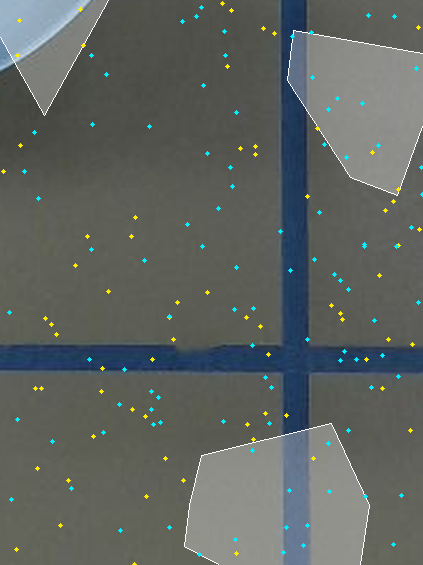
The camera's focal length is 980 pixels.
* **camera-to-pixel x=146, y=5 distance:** 37.2 cm
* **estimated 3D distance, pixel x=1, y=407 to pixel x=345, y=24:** 19.8 cm
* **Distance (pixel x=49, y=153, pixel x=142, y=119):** 3.8 cm
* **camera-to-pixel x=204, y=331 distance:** 38.1 cm
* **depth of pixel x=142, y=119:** 37.4 cm
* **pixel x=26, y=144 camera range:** 37.1 cm
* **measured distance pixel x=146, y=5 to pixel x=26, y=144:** 7.2 cm
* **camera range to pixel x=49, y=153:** 37.2 cm
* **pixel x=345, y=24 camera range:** 37.8 cm
